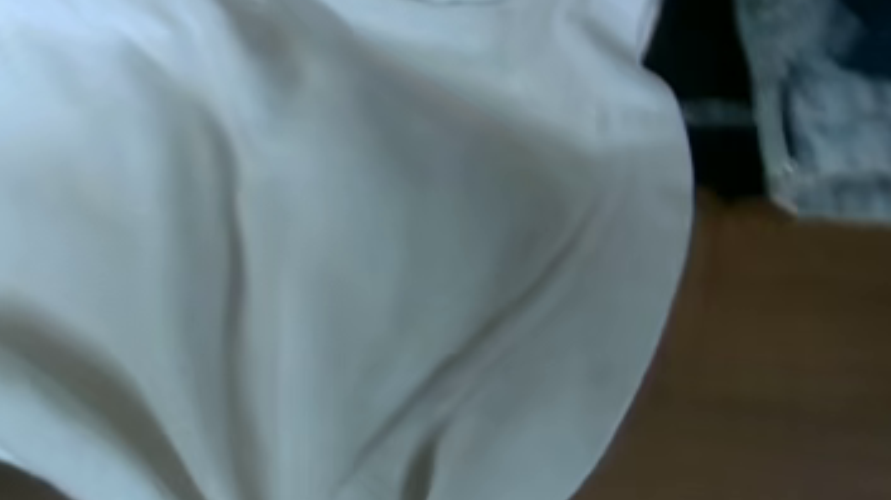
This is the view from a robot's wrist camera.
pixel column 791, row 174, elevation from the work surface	7.6 cm.
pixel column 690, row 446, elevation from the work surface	0.0 cm.
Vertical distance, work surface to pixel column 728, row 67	3.6 cm.
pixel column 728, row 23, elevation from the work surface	3.7 cm.
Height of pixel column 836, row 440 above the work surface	0.0 cm.
